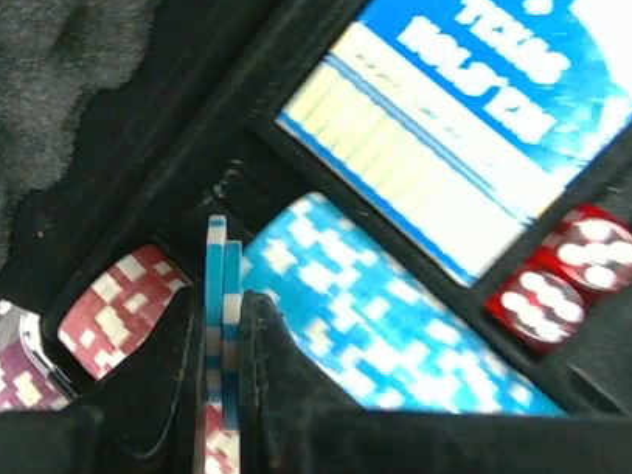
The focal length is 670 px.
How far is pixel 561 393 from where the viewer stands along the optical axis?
17.3cm

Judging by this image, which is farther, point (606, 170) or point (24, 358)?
point (24, 358)

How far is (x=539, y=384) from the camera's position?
0.173 meters

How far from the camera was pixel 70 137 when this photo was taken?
173 millimetres

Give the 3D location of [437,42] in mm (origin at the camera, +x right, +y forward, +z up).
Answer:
(29, 167, 47)

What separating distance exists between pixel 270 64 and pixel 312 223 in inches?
1.65

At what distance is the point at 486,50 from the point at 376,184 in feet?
0.135

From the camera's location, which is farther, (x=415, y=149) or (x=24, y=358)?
(x=24, y=358)

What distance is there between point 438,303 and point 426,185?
29 mm

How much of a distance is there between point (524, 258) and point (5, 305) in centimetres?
14.5

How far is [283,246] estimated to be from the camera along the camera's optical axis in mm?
163

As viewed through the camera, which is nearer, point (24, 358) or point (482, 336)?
point (482, 336)

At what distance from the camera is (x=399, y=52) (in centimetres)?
17.0

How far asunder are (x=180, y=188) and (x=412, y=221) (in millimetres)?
62

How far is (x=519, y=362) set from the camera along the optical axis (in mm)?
173

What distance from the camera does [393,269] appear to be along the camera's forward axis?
170 mm

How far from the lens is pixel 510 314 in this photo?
6.70 inches

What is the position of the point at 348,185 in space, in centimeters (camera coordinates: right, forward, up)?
(0.8, 17.8, 1.4)

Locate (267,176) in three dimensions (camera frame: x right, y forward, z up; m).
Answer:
(-0.014, 0.194, 0.018)

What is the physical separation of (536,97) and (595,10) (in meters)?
0.022

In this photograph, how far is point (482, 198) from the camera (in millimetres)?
169
